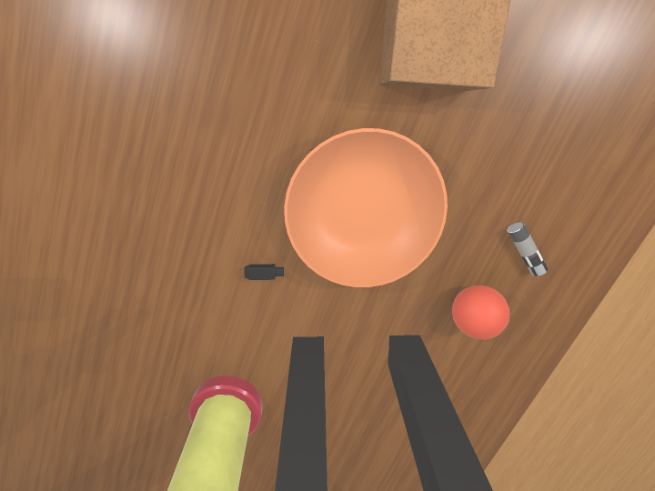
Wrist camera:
Work out how far the gripper fingertips are from the bowl at column 366, row 207. A rough figure will do. -> 306 millimeters
camera to the battery at column 528, row 248 distance pls
A rough figure will do. -> 413 millimeters
The plug at column 263, row 272, relative to the gripper: left side or right side? -> Left
